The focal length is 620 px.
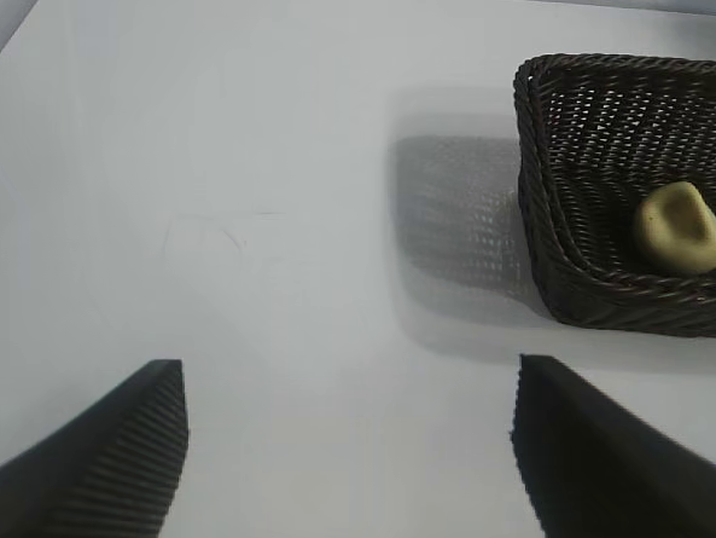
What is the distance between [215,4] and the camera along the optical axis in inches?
24.50

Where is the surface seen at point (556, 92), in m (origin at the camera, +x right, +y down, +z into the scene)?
(0.139, -0.124, 0.439)

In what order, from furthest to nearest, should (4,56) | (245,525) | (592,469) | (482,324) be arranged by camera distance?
(4,56), (482,324), (245,525), (592,469)

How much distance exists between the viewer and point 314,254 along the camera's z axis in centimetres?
44.0

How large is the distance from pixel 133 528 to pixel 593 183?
17.89 inches

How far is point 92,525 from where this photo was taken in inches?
3.22

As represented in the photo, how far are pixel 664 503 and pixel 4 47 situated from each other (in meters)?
0.641

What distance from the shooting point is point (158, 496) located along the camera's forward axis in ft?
0.356

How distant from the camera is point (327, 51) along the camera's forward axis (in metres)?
0.589

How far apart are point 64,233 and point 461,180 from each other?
0.297 metres

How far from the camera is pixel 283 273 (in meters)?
0.428

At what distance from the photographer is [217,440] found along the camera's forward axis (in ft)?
1.162

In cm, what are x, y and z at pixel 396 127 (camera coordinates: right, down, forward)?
(3.3, -12.1, 53.0)

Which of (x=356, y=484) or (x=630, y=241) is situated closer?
(x=356, y=484)

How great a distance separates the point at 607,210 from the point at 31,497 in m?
0.455

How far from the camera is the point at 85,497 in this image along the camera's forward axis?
0.079 m

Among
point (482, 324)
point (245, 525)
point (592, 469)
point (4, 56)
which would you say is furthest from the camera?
point (4, 56)

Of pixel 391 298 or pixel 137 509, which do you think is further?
pixel 391 298

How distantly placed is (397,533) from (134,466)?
0.869 ft

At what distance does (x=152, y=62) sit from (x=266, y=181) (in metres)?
0.184

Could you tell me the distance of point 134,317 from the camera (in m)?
0.398

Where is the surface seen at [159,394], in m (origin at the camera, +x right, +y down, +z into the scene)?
(-0.033, 0.021, 0.106)

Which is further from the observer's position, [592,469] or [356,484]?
[356,484]
